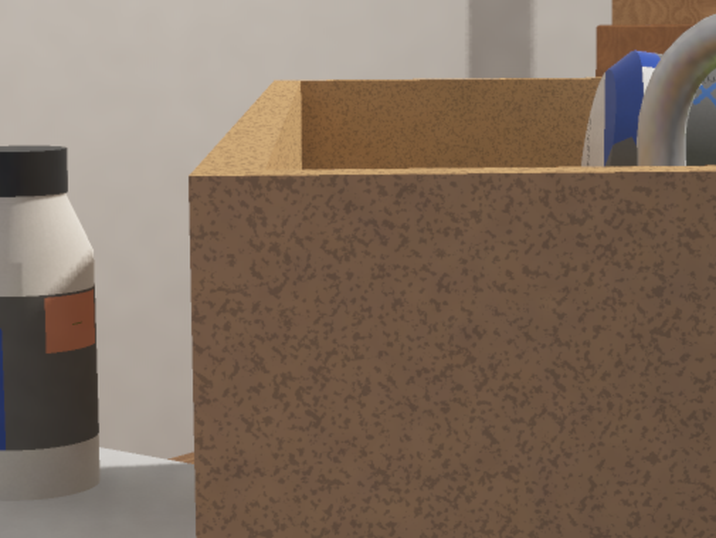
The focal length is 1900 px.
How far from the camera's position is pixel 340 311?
0.216 metres

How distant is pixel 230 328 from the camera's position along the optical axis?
216mm

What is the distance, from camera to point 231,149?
25.9cm

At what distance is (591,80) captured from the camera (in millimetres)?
584

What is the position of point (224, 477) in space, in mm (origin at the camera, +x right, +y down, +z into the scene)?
(-15, 24, 218)

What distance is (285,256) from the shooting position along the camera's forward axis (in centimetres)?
21.5

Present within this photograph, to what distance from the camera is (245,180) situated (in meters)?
0.214

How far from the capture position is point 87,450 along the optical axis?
1.853 feet

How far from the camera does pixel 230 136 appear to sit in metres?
0.289

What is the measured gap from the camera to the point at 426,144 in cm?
58.5
